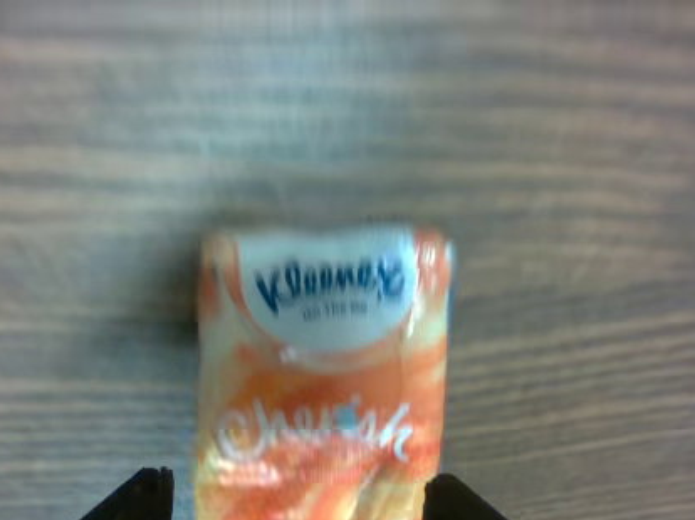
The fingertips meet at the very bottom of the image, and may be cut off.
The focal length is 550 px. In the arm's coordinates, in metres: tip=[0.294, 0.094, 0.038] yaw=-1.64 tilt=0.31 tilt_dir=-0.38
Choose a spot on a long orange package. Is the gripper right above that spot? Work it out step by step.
Long orange package: pixel (323, 302)
Going straight down, the gripper lands at: (291, 456)
Offset right in the image ≈ 0.006 m
Offset up in the image ≈ 0.031 m
Image right, in the arm's axes = (cos(yaw), sin(yaw)) = (cos(-1.64), sin(-1.64)) = (-0.069, -0.998)
Image up, in the arm's axes = (-sin(yaw), cos(yaw)) = (0.998, -0.069)
Move = offset right × image right + offset up × image up = 0.006 × (-0.069, -0.998) + 0.031 × (0.998, -0.069) = (0.031, -0.008) m
New position = tip + move = (0.294, 0.094) + (0.031, -0.008) = (0.325, 0.086) m
Distance to move = √(0.031² + (-0.008)²) = 0.032 m
Lined up (within 0.02 m)? 0.032 ≥ 0.02, so no
